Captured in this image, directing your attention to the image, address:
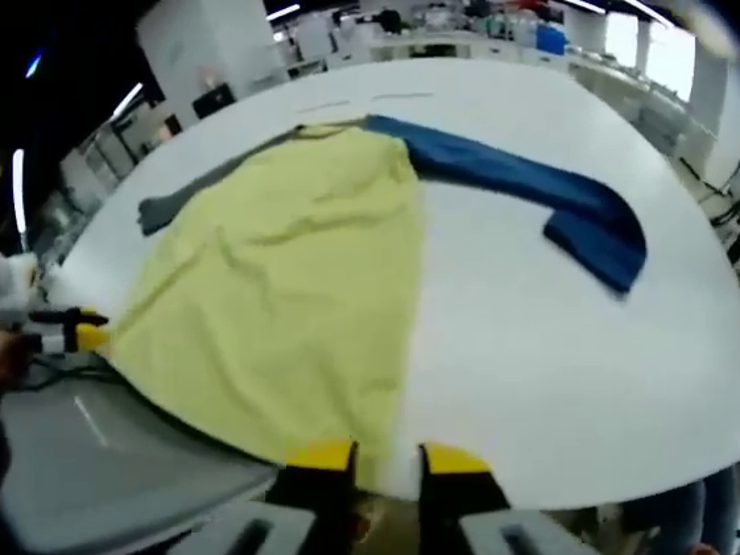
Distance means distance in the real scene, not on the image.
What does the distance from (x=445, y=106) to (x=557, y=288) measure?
36.9 cm

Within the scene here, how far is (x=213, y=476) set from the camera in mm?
122

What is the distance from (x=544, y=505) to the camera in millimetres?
80

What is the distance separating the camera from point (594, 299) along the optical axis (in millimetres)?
141

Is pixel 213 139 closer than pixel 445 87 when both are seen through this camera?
No

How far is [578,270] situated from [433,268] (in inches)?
4.23

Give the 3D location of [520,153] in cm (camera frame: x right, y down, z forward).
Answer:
(16.5, -14.6, 25.9)

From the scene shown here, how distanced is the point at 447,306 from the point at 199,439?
19.1cm

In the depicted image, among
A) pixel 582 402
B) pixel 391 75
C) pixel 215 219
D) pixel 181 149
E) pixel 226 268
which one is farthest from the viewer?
pixel 181 149

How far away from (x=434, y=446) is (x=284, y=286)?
0.493 feet

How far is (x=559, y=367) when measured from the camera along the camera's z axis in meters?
0.123

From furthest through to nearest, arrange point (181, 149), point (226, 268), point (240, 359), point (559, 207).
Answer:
1. point (181, 149)
2. point (226, 268)
3. point (559, 207)
4. point (240, 359)

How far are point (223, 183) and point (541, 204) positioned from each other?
39.5 cm

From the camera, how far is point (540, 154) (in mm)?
253

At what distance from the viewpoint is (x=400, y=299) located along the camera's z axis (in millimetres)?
170

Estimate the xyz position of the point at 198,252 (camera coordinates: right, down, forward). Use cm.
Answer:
(-18.7, -3.3, 26.3)

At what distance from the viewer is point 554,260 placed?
166 mm

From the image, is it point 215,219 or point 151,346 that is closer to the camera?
point 151,346

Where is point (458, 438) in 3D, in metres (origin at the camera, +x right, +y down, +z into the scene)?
(0.044, 0.079, 0.116)

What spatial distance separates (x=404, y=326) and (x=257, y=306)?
0.109 meters

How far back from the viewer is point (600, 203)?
173 millimetres

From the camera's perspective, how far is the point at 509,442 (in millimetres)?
107

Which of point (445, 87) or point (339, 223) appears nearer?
point (339, 223)
